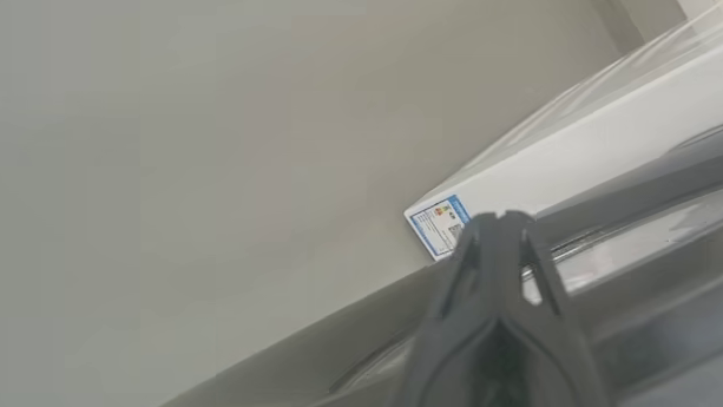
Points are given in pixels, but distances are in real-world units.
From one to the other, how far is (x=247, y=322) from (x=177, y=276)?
80 millimetres

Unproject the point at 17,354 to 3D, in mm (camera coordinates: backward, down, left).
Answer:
(-556, 117, 268)

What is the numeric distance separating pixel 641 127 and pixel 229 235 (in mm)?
426

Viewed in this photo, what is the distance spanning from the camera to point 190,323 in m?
0.618

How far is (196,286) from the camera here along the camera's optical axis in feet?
2.062

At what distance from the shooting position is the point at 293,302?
664 mm

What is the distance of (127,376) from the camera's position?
58.5 centimetres

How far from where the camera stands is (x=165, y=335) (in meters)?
0.606

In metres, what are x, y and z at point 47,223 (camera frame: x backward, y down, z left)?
(-0.588, 0.014, 0.266)

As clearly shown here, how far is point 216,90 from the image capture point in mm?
687

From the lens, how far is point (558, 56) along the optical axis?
95.3cm

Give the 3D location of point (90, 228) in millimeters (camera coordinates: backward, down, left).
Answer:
(-600, 19, 237)

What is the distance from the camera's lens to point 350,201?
72.3 centimetres

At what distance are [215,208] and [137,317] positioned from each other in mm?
122

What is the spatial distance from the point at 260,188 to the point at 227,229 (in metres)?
0.057

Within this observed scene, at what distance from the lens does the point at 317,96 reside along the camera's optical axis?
2.426 feet

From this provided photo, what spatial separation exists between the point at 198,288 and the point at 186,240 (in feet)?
0.159
